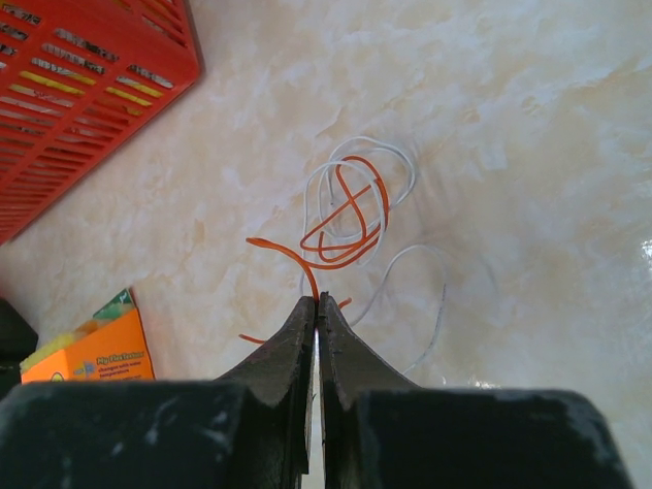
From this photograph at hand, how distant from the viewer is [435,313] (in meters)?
0.22

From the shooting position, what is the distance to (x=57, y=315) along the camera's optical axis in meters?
0.43

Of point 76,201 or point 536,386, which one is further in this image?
point 76,201

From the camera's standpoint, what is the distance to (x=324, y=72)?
0.881 ft

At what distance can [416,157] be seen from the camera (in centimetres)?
23.1

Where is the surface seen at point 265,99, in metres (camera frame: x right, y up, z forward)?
(-0.044, 0.105, 0.294)

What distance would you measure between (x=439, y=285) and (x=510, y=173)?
0.07 metres

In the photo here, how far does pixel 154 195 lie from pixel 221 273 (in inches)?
4.25

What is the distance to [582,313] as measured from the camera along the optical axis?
18.5 cm

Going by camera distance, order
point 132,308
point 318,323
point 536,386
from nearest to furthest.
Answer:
1. point 318,323
2. point 536,386
3. point 132,308

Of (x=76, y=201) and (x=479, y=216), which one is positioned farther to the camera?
(x=76, y=201)

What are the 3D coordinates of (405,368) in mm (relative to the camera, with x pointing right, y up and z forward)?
(45, -70, 226)

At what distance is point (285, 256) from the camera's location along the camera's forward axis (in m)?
0.28

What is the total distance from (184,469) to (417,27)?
0.26 metres

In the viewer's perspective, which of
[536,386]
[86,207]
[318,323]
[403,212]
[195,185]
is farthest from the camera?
[86,207]

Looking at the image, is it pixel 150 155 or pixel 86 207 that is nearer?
pixel 150 155

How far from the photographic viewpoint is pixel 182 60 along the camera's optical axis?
0.30 metres

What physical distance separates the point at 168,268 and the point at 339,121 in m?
0.19

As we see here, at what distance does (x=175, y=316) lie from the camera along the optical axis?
328 millimetres

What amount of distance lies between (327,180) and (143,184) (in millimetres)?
193

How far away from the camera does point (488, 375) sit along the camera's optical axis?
8.01 inches

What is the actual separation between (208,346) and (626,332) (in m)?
0.26

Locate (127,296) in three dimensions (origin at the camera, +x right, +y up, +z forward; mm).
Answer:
(-176, -46, 357)
